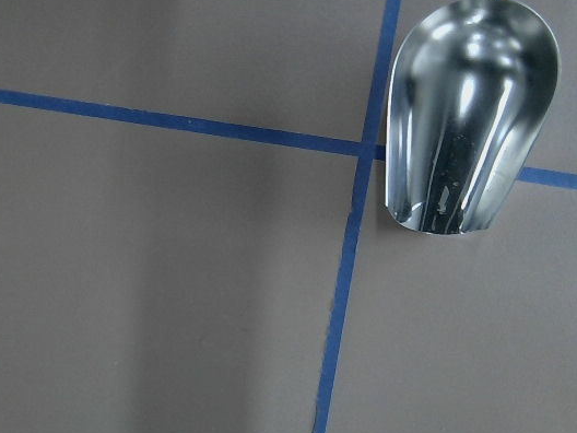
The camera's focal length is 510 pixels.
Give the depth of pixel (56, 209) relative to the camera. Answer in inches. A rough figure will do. approximately 14 inches
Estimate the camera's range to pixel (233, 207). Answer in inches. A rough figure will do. approximately 14 inches
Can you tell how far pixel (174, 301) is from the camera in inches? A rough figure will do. approximately 14 inches
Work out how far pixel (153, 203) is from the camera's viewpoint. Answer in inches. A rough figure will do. approximately 14 inches
